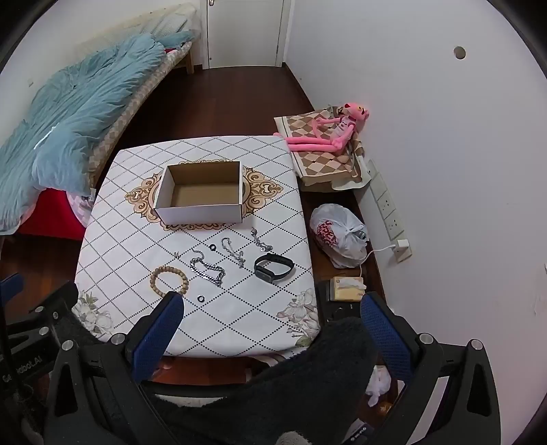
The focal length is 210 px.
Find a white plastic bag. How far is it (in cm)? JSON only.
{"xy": [341, 233], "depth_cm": 76.7}
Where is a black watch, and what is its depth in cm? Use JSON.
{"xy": [261, 271], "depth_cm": 38.0}
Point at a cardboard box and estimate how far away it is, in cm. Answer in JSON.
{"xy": [194, 192], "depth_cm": 47.7}
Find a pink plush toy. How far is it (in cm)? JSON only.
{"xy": [354, 118], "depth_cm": 78.5}
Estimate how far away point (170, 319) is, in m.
0.089
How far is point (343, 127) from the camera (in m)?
0.828
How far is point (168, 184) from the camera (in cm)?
43.4
